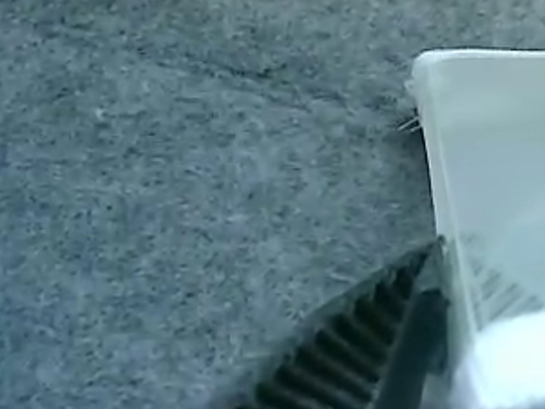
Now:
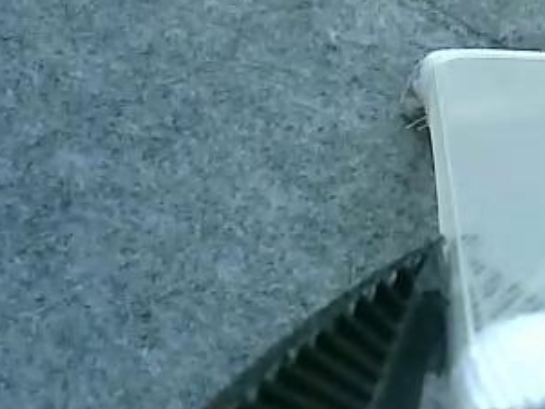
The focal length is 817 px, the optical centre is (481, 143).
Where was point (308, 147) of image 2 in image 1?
[99, 228]
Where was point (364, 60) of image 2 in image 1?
[136, 128]
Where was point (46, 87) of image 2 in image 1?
out of view
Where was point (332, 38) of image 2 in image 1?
[98, 116]
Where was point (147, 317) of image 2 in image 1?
out of view
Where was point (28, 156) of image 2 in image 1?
out of view
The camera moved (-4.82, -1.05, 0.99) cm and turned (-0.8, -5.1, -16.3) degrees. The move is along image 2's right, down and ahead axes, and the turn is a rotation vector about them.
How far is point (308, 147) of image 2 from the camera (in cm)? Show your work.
In image 1: (99, 228)
Lens distortion: small
With the camera's turn undone = (99, 228) rotated by (0.8, 5.1, 16.3) degrees = (177, 117)
Disparity in x = 177 - 308 = -131 px
Pixels from centre = 177 - 481 = -304 px
Depth = (focal length * move right - pixels from centre * move ahead) / disparity = (817 * (-4.82) - (-304) * 0.99) / (-131) = (-3937.94 - (-300.96)) / (-131) = -3636.98 / (-131) = 27.8 cm
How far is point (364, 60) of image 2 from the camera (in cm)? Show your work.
In image 1: (136, 128)
Lens distortion: small
With the camera's turn undone = (136, 128) rotated by (0.8, 5.1, 16.3) degrees = (236, 34)
Disparity in x = 236 - 364 = -128 px
Pixels from centre = 236 - 481 = -245 px
Depth = (focal length * move right - pixels from centre * move ahead) / disparity = (817 * (-4.82) - (-245) * 0.99) / (-128) = (-3937.94 - (-242.55)) / (-128) = -3695.39 / (-128) = 28.9 cm
